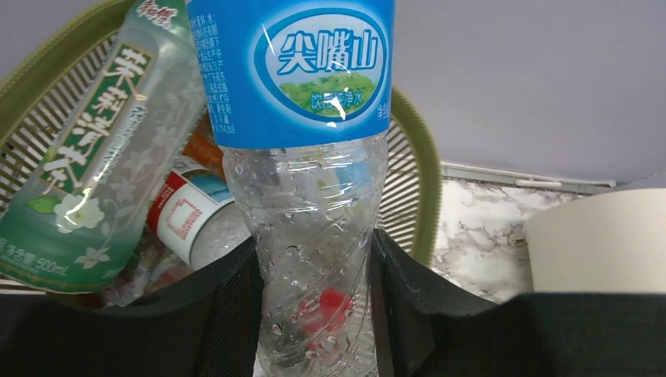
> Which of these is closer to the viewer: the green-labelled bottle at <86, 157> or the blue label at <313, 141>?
I'd say the blue label.
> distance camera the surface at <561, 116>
It's about 19.8 inches away.
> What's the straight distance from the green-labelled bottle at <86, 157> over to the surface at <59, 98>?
I'd say 1.8 inches.
